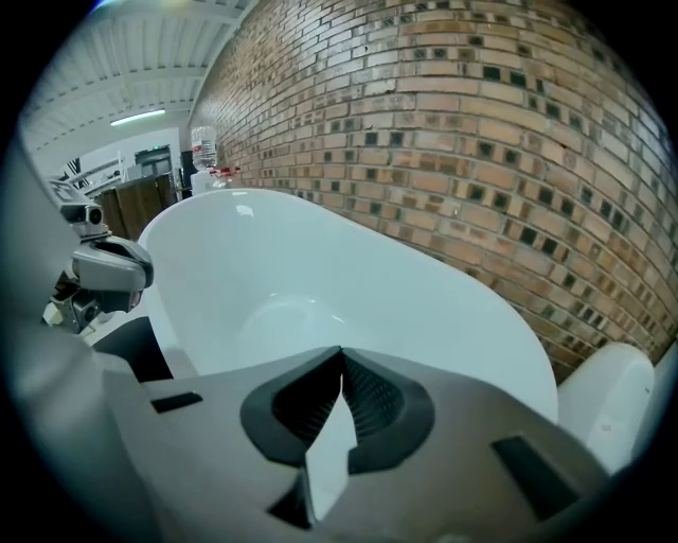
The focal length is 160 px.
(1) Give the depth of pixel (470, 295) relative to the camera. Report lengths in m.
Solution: Approx. 0.373 m
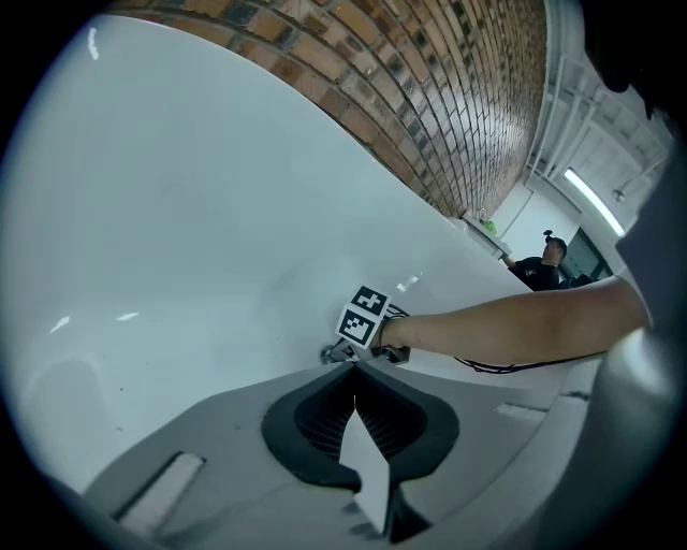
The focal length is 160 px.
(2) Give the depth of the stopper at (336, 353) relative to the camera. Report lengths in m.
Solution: Approx. 0.335 m
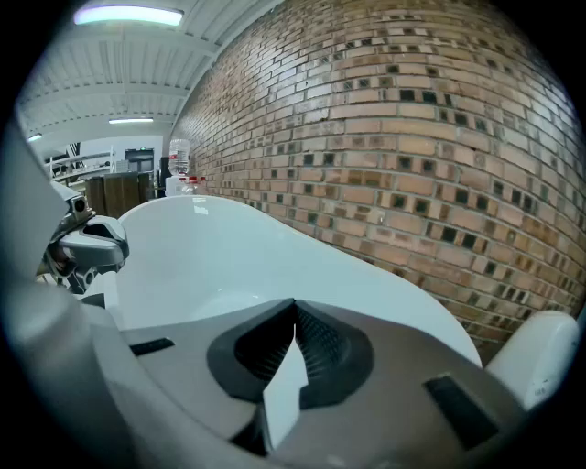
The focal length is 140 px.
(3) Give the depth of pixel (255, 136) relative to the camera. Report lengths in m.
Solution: Approx. 0.672 m
